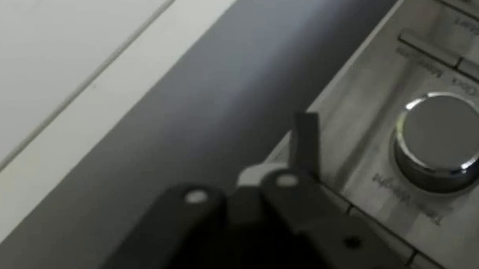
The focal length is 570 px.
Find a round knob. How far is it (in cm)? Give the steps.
Position in the image: (442, 133)
Endpoints: (436, 192), (447, 93)
Span in pixels = √((447 − 436)² + (192 − 93)²) = 100 px
True span ≈ 3.0 cm
Depth = focal length × true span / span in pixels = 570 × 3.0 / 100 = 17.1 cm
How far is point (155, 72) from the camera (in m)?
0.190
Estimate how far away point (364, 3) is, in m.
0.297
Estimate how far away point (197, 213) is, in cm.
11.3
